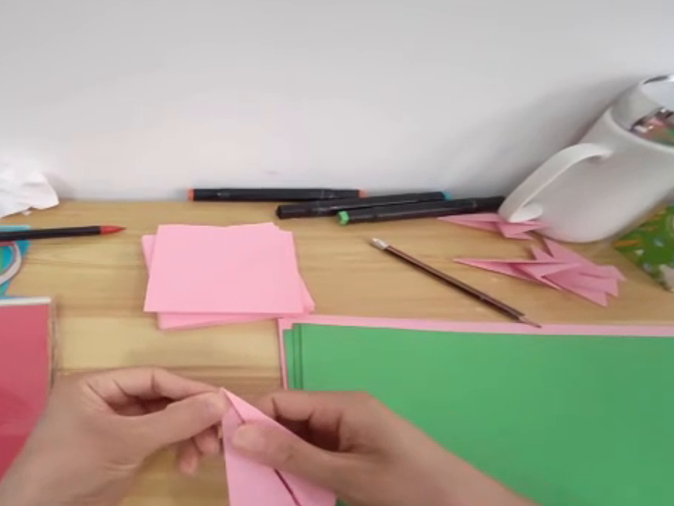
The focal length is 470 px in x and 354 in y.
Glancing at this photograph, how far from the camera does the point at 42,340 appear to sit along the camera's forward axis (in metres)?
0.260

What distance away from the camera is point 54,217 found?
1.148ft

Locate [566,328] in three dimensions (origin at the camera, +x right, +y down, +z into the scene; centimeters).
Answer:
(15.2, 7.3, 38.2)

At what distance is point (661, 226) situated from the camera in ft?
1.402

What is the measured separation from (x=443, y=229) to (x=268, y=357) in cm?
21.4

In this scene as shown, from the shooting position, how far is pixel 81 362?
0.873 ft

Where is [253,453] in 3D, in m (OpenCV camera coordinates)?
(-0.035, 0.114, 0.189)

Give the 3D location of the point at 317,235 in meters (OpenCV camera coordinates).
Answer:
(-0.020, -0.018, 0.403)

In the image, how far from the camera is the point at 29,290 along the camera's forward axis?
30.0 cm

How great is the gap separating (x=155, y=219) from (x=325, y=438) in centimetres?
26.8

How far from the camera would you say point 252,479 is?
0.648 feet

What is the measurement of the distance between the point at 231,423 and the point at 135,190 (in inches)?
11.48

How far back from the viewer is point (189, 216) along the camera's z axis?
1.262 ft

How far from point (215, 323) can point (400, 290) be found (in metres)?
0.142

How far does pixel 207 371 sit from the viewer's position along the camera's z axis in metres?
0.287

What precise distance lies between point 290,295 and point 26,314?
18.2cm

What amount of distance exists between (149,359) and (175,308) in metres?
0.049

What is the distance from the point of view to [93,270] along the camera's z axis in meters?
0.326
